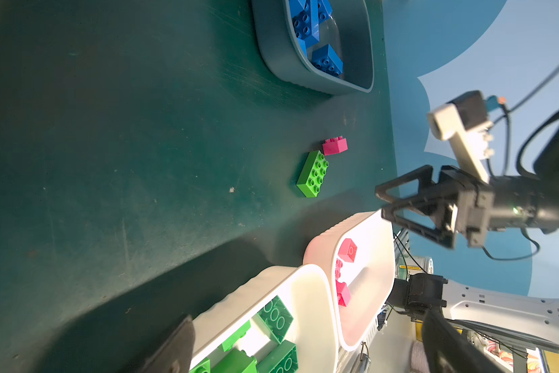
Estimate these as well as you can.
the blue brick seen at (324,4) left or right of hand:
right
the small pink lego seen at (336,145) left or right of hand:
right
TCP to the blue brick seen at (324,4) along tool axis:
36 centimeters
the green lego seen at (311,177) distance from fingertips:
25 centimeters
